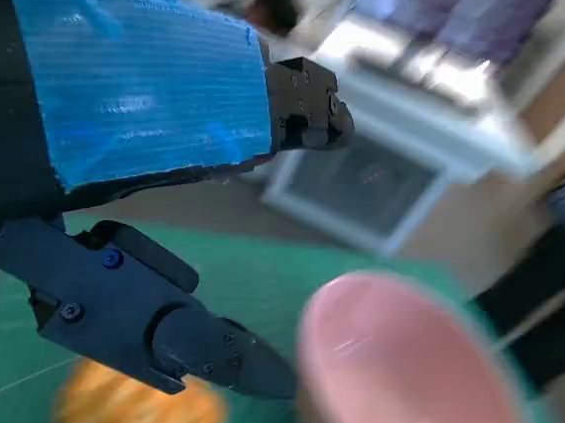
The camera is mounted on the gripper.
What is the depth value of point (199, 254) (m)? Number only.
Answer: 0.432
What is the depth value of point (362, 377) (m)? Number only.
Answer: 0.365
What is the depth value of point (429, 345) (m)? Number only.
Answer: 0.375
